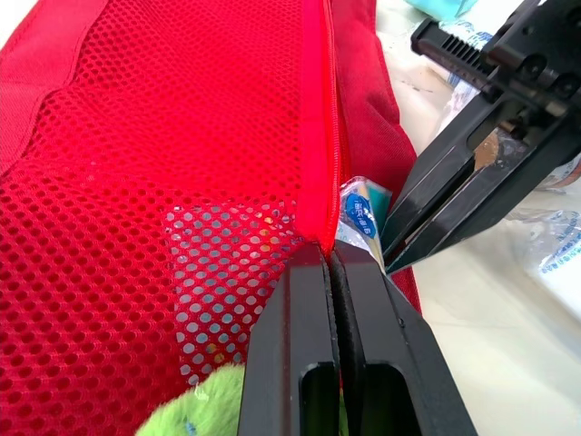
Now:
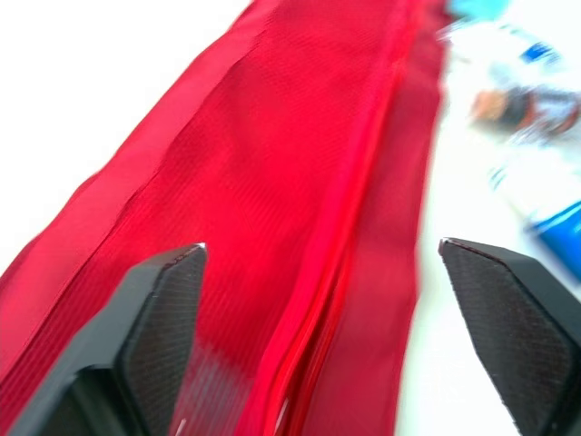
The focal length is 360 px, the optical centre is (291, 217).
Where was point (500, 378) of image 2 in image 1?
on the gripper
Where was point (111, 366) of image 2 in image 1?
on the gripper
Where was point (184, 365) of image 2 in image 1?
on the gripper
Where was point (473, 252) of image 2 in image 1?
on the gripper
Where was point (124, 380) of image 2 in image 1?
on the gripper
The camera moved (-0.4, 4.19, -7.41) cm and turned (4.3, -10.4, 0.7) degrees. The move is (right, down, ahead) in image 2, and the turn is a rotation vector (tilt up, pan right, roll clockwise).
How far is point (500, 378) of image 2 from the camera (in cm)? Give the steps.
In image 1: it moves with the camera, so can't triangulate
Depth by eye ≈ 7.6 cm
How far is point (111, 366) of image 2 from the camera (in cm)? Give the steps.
In image 1: it moves with the camera, so can't triangulate
Depth by eye ≈ 5.5 cm
